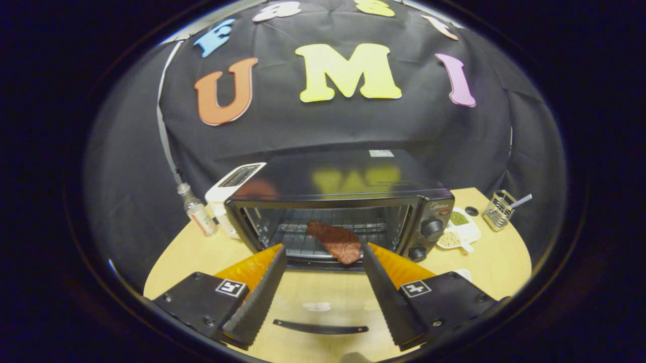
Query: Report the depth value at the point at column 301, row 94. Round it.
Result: 47cm.
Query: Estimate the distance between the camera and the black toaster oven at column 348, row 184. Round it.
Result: 21cm.
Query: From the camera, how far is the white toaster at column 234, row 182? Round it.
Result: 34cm.
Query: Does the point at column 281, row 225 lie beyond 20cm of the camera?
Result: Yep.
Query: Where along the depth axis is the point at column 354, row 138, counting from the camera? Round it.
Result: 53cm.
